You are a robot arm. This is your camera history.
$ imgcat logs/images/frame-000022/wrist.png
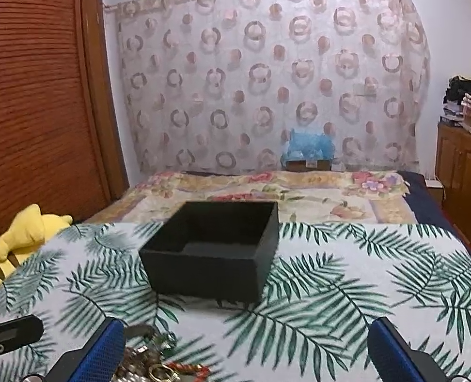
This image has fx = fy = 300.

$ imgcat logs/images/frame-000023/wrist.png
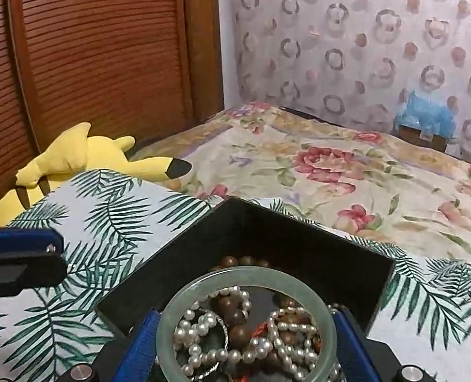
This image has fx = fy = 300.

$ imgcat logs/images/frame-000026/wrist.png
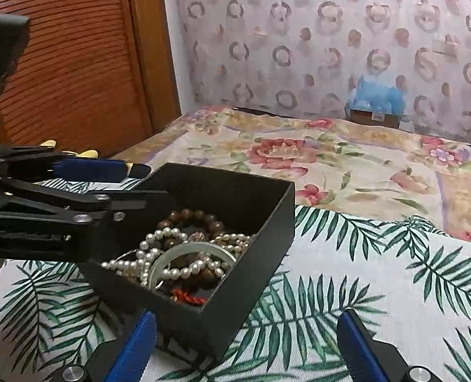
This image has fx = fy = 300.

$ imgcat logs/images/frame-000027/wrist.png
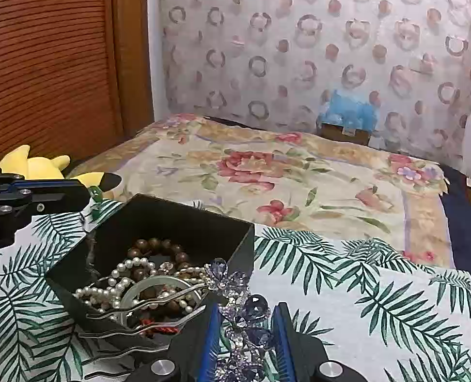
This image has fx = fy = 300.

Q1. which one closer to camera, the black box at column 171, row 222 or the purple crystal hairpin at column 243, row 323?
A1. the purple crystal hairpin

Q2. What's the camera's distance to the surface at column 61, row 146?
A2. roughly 105.8 cm

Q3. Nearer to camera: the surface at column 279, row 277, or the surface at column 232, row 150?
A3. the surface at column 279, row 277

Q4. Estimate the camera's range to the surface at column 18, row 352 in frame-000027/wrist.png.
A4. roughly 18.5 cm

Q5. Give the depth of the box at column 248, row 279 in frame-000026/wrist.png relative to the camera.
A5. roughly 17.5 cm

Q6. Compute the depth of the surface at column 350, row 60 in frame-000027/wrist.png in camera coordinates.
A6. roughly 169.9 cm

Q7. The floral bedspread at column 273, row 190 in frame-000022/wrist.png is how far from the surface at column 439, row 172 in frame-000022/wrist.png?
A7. roughly 143.3 cm

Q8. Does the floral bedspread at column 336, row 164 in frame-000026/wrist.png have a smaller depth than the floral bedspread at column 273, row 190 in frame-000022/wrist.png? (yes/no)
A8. yes

